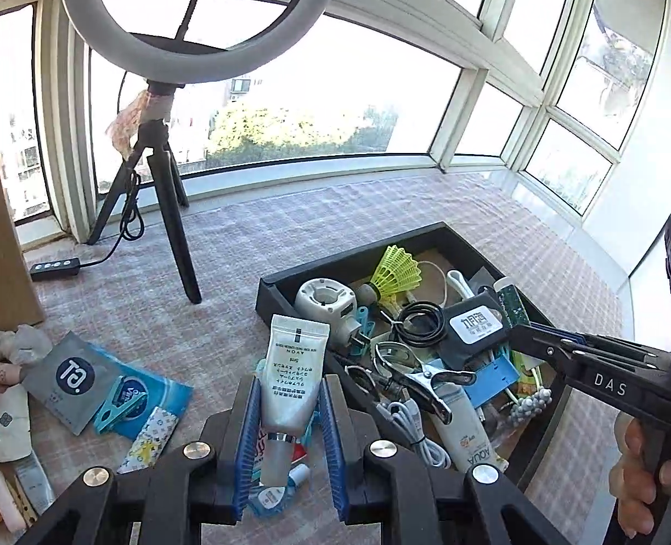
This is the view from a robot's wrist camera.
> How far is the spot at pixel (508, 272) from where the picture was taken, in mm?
608 mm from the camera.
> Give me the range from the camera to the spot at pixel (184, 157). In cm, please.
That's 45.6 cm.
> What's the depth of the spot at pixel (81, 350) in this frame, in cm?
About 23.7 cm from the camera.
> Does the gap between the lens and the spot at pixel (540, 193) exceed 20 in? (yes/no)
yes
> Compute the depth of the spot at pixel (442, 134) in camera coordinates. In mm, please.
Maybe 874 mm.
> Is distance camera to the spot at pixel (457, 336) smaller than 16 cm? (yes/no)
no
